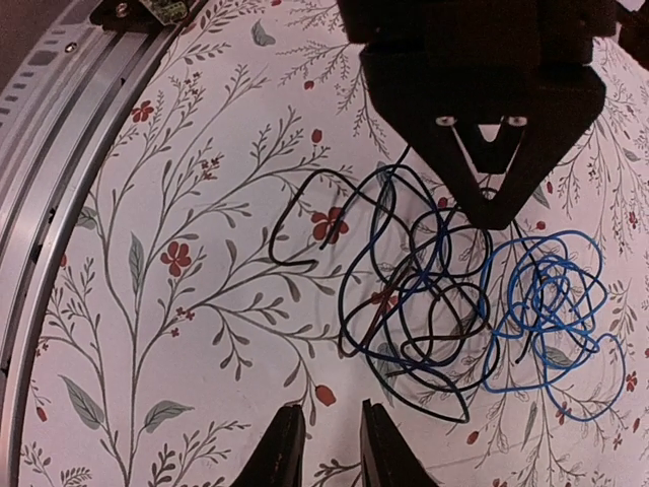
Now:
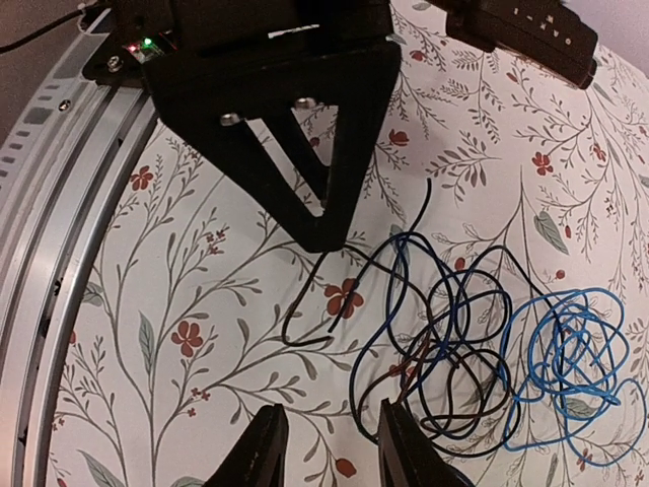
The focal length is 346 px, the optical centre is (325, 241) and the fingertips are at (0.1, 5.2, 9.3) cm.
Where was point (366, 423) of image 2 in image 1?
[347, 347]
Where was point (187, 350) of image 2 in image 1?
[175, 270]
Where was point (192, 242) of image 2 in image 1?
[187, 169]
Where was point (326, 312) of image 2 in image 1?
[312, 237]
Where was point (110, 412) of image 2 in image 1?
[94, 334]
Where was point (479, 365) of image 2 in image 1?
[459, 301]
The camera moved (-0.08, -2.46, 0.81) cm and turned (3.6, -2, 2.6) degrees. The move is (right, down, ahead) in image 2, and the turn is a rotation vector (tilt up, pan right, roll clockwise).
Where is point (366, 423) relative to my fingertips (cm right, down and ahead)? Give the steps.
In image 1: (347, 347)
Lens distortion: too large to triangulate
Estimated depth ≈ 14.5 cm
Right of the camera ≈ 1.9 cm
Down from the camera ≈ 8.5 cm
From the fingertips = (right, down, depth) − fingertips = (1.9, 8.5, 14.5) − (0.1, 5.2, 9.3) = (1.8, 3.3, 5.2) cm
Between the fingers? no
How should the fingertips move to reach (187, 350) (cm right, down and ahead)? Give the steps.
In image 1: (175, 270)
Lens distortion: too large to triangulate
Estimated depth ≈ 14.9 cm
Right of the camera ≈ -6.5 cm
Down from the camera ≈ 5.1 cm
From the fingertips = (right, down, depth) − fingertips = (-6.5, 5.1, 14.9) − (0.1, 5.2, 9.3) = (-6.6, -0.1, 5.6) cm
Between the fingers? no
